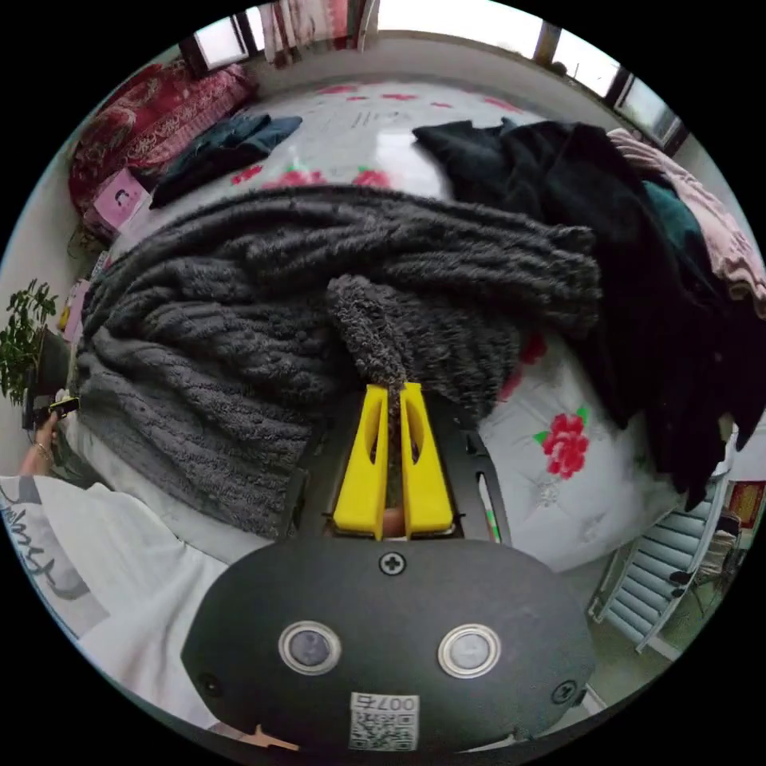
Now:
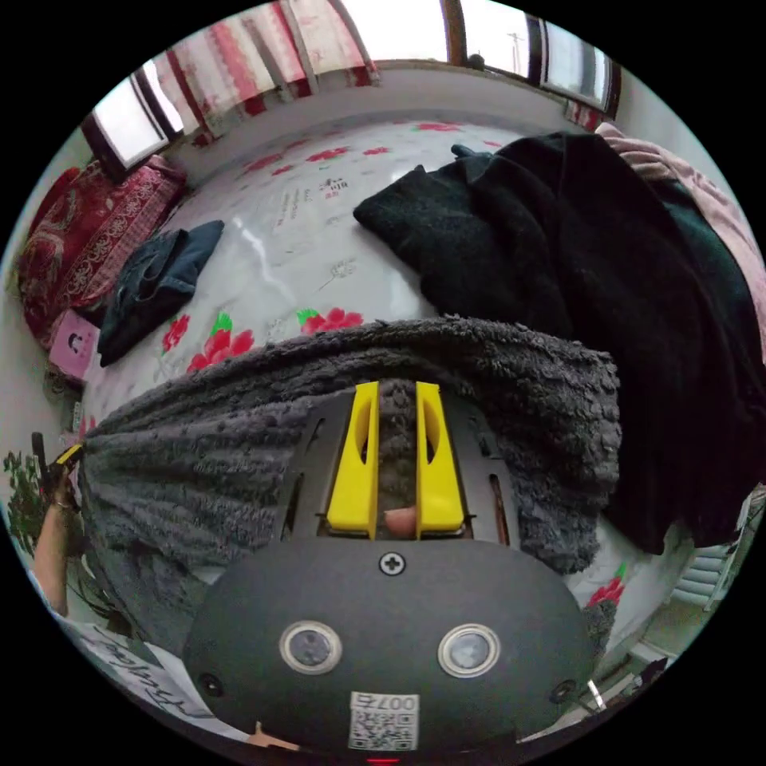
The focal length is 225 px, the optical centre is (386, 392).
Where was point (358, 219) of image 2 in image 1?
[414, 134]
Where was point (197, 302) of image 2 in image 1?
[271, 159]
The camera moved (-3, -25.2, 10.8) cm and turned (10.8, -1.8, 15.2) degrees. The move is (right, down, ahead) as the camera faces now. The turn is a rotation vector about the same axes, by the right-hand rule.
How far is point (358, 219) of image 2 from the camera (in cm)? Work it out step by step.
In image 1: (414, 134)
Lens distortion: too large to triangulate
Depth by eye ≈ 33.7 cm
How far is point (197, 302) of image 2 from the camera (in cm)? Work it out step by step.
In image 1: (271, 159)
Lens distortion: too large to triangulate
Depth by eye ≈ 35.8 cm
